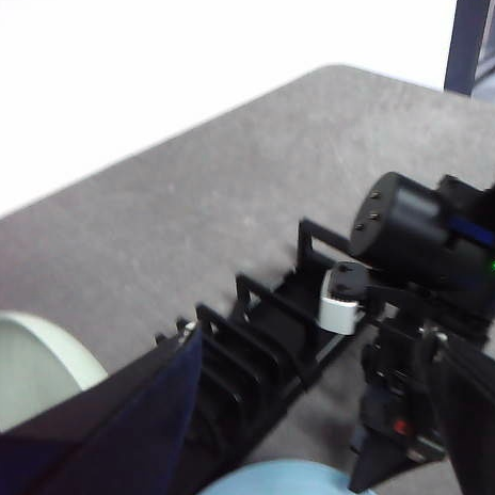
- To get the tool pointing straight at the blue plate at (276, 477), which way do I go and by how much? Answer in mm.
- Shift 30 mm to the left and 251 mm down.
